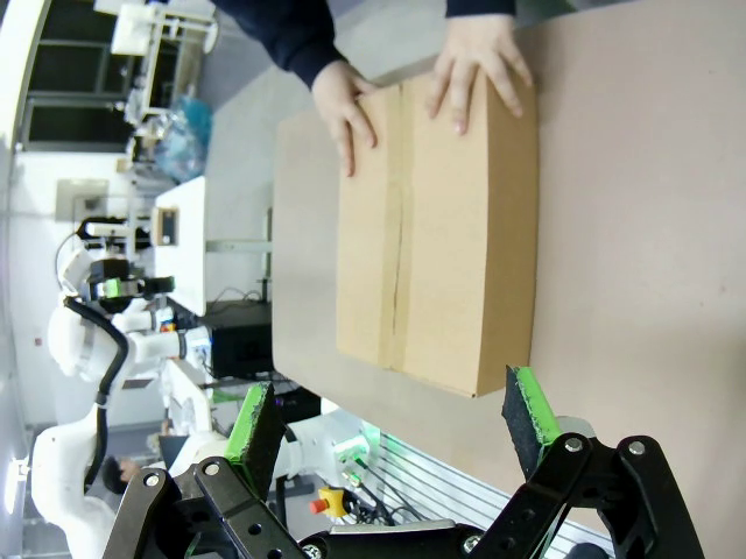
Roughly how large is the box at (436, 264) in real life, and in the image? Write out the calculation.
True size: about 29.4 cm
Edges: (434, 385), (440, 112)
Size in pixels = sqrt((440 - 434)^2 + (385 - 112)^2) = 273 px
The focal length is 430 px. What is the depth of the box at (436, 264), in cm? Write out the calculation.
Distance = focal length * true size / size in pixels = 430 * 29.4 / 273 = 46.3 cm
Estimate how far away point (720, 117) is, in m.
0.281
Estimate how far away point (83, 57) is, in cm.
384.1
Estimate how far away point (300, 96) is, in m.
2.487
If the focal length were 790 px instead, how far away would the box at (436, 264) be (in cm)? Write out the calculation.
Distance = focal length * true size / size in pixels = 790 * 29.4 / 273 = 85.1 cm
